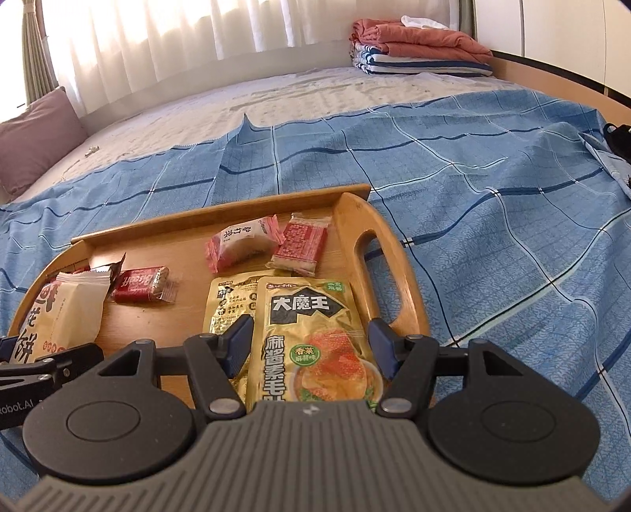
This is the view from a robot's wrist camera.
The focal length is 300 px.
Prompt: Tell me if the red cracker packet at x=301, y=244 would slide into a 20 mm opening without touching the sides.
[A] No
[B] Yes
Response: A

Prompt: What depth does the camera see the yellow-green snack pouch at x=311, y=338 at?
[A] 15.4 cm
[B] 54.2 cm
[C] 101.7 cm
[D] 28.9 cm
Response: A

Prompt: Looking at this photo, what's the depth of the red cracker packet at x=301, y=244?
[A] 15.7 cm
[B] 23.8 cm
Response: B

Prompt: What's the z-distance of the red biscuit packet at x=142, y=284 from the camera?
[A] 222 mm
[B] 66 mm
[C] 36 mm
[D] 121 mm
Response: A

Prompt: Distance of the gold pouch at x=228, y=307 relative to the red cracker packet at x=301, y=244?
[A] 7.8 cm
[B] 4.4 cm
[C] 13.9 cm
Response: A

